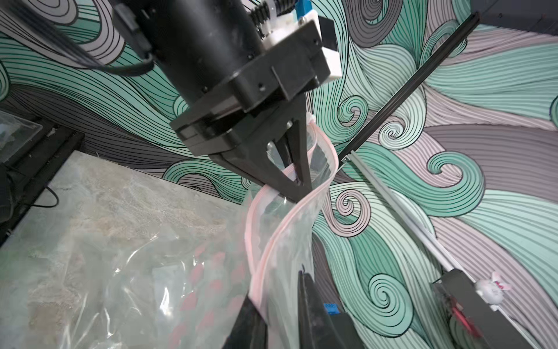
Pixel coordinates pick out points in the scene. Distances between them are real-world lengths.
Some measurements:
<question>Could you work out the distance between the spot at 259,298 and the spot at 247,299?</question>
<answer>Around 0.5 cm.</answer>
<question>What's the 3D distance the spot at 500,20 to the spot at 460,159?</question>
<answer>Around 38.5 cm.</answer>
<question>How far off is the spot at 259,298 from whoever took this picture?</question>
<answer>Around 7.5 cm.</answer>
<question>How much distance separates the camera from the spot at 500,20?</question>
<answer>Around 55.0 cm.</answer>
<question>Next: the spot at 396,174 or the spot at 117,258, which is closer to the camera?</question>
<answer>The spot at 117,258.</answer>
<question>The spot at 460,159 or the spot at 105,304: which one is nearer the camera?</question>
<answer>The spot at 105,304.</answer>
<question>If you stretched a string from the spot at 117,258 straight to the spot at 396,174, how long would it be?</question>
<answer>Around 75.5 cm.</answer>
